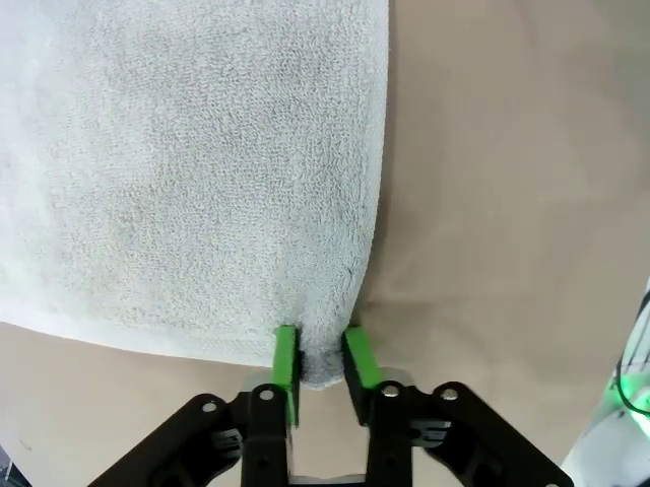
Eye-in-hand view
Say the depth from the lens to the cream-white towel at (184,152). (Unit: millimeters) 132 millimeters.
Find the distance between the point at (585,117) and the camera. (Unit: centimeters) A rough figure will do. 11 centimeters.
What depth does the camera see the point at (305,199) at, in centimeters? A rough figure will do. 13 centimeters.
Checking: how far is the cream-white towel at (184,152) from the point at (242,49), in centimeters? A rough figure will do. 4 centimeters.
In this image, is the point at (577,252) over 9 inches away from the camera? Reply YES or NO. NO.
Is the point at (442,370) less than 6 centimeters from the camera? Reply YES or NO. NO.
